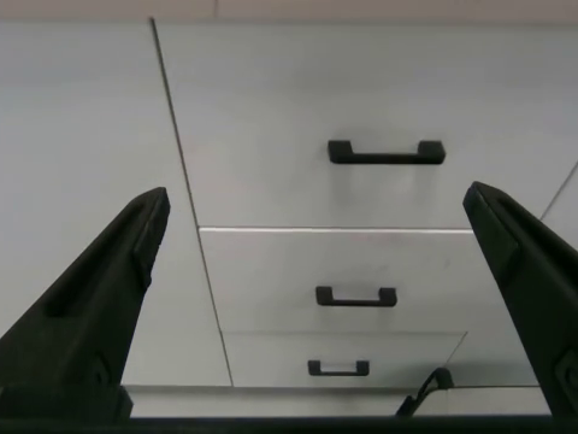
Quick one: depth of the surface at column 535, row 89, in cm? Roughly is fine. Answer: 33 centimeters
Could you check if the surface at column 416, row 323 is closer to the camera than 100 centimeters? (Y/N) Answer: Y
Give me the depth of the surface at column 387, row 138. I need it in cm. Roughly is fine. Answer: 36 centimeters
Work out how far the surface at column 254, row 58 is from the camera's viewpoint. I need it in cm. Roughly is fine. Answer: 31 centimeters
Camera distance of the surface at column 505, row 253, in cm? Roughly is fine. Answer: 11 centimeters
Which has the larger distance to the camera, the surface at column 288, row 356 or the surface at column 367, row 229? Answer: the surface at column 288, row 356
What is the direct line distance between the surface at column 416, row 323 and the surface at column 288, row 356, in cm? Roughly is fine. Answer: 21 centimeters
